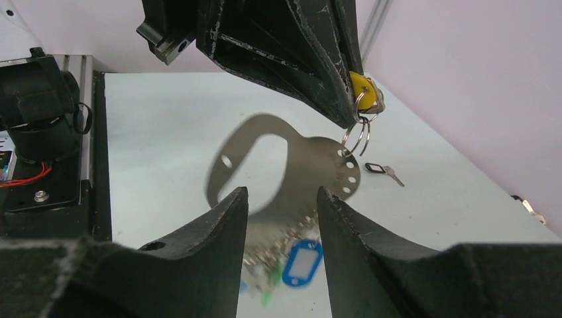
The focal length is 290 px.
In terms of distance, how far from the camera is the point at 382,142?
0.615 meters

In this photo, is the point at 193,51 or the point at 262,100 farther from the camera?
the point at 193,51

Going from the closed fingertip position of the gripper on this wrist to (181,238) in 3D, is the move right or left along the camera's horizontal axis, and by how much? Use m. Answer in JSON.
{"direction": "left", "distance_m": 0.028}

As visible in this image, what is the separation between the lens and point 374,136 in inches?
24.53

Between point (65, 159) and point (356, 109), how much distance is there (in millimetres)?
419

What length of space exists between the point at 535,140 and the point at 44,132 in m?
0.798

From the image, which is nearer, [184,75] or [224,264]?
[224,264]

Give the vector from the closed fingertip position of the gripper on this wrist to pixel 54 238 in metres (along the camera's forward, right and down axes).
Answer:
(0.170, -0.258, 0.071)

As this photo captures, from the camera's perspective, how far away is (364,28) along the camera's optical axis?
2.751 ft

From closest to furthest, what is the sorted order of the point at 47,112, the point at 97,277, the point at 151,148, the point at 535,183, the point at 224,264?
1. the point at 97,277
2. the point at 224,264
3. the point at 47,112
4. the point at 151,148
5. the point at 535,183

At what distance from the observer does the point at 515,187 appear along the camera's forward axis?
579 mm

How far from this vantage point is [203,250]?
69 millimetres

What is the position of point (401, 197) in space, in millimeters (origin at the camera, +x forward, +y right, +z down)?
(502, 210, 65)

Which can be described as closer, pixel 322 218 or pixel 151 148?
pixel 322 218

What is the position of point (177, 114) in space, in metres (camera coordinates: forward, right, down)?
(0.535, -0.198, -0.086)

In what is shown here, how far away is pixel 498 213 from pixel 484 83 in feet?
0.896

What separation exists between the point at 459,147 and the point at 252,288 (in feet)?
1.936

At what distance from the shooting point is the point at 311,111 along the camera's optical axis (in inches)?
25.26

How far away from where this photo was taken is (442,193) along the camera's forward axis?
0.535 m

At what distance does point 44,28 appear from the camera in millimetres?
551

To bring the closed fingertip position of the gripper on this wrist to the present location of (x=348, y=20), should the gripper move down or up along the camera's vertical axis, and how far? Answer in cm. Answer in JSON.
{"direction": "up", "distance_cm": 7.5}

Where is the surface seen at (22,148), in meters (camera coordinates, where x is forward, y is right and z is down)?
(0.356, -0.328, -0.014)

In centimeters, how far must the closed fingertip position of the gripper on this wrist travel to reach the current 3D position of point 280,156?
36.2

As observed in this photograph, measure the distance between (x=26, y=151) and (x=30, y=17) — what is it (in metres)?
0.345

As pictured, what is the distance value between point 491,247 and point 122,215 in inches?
16.04

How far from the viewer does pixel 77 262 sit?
0.033 m

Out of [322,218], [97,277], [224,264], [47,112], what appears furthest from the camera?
[47,112]
